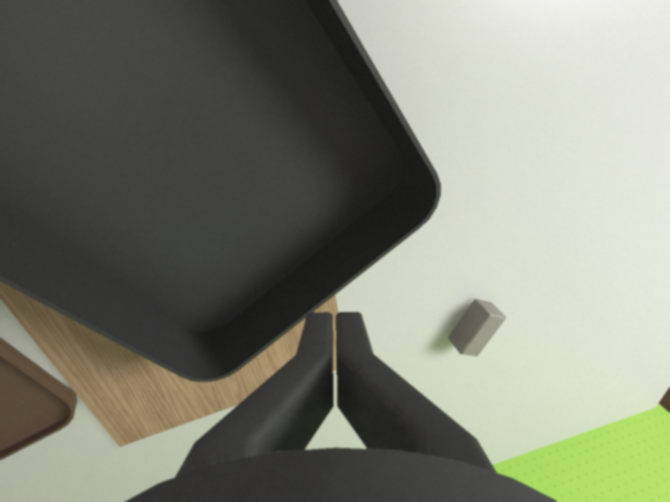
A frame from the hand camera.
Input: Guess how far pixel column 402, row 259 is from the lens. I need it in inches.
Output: 14.1 in or so.
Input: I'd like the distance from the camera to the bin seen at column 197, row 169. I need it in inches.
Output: The camera is 10.2 in from the bin seen at column 197, row 169.
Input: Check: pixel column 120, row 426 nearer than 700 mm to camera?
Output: Yes.
